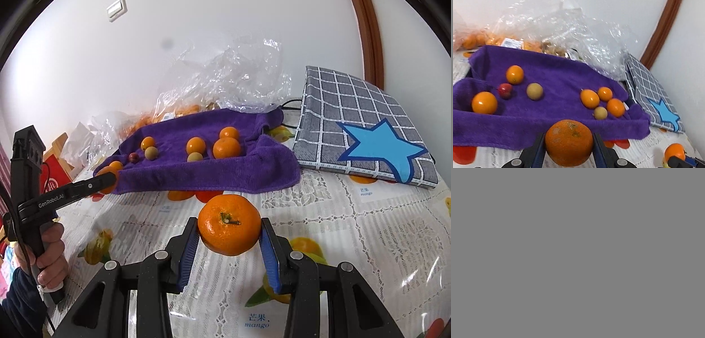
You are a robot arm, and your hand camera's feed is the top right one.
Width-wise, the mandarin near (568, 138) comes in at 3.8 centimeters.
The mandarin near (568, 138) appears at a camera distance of 10.1 centimeters.
